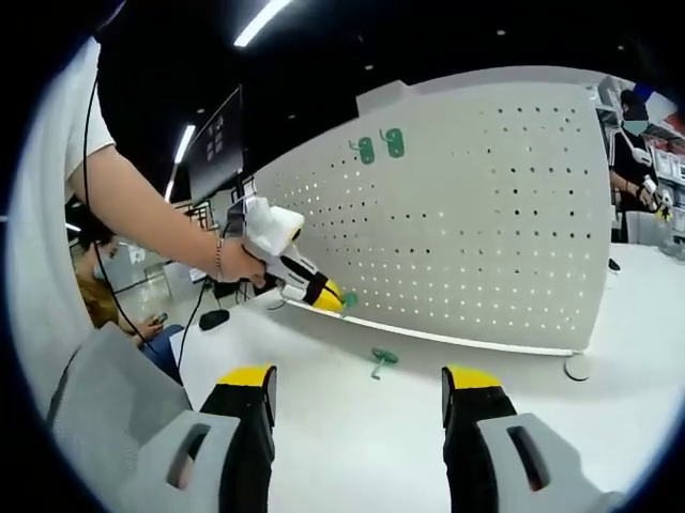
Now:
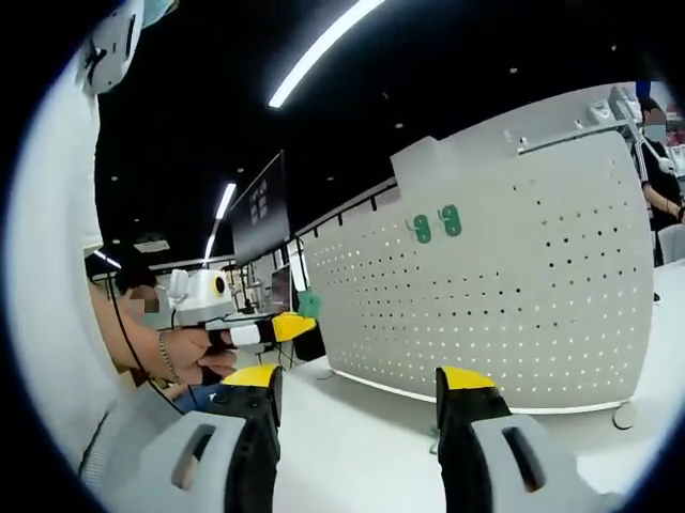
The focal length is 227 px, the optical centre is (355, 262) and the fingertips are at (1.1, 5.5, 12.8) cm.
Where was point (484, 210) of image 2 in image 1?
[429, 134]
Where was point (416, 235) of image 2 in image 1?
[360, 156]
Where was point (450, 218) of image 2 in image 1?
[393, 140]
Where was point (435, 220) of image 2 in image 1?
[378, 142]
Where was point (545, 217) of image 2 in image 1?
[493, 147]
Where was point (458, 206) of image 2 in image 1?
[403, 130]
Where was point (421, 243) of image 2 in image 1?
[364, 164]
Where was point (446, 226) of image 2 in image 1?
[389, 147]
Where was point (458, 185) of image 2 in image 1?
[408, 112]
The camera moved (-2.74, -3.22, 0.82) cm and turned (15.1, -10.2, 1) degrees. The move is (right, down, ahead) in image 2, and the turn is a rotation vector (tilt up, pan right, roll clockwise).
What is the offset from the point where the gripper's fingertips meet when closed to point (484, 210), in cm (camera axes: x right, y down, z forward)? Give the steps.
Same point in image 1: (429, 134)
Lens distortion: too large to triangulate
Depth: about 26.1 cm
Right of the camera: about 17.2 cm
Down from the camera: about -7.1 cm
Offset = (right, down, depth) - fingertips = (17.2, -7.1, 26.1) - (1.1, 5.5, 12.8) = (16.1, -12.6, 13.3) cm
Between the fingers? no
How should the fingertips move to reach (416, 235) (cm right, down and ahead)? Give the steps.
Same point in image 1: (360, 156)
Lens distortion: too large to triangulate
Depth: about 34.8 cm
Right of the camera: about 9.7 cm
Down from the camera: about -4.3 cm
Offset = (right, down, depth) - fingertips = (9.7, -4.3, 34.8) - (1.1, 5.5, 12.8) = (8.6, -9.8, 22.0) cm
Between the fingers? no
